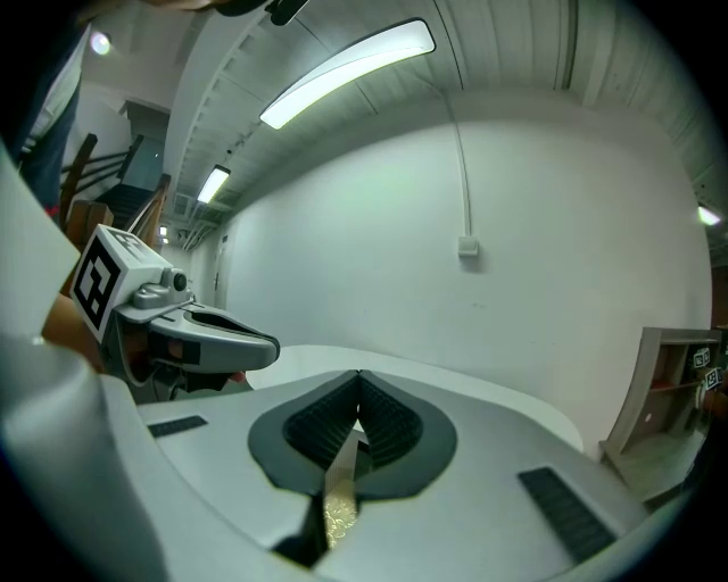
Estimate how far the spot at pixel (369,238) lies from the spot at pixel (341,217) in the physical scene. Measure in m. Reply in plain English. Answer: Somewhere around 0.29 meters.
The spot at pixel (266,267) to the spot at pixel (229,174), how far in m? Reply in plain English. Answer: It comes to 1.22 meters.
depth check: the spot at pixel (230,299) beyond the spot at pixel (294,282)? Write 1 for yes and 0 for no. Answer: 1
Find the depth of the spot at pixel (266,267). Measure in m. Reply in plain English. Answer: Depth: 1.63 meters.
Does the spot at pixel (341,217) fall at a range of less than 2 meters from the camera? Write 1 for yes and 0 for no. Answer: 1
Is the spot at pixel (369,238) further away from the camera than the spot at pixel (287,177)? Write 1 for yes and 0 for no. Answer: 0
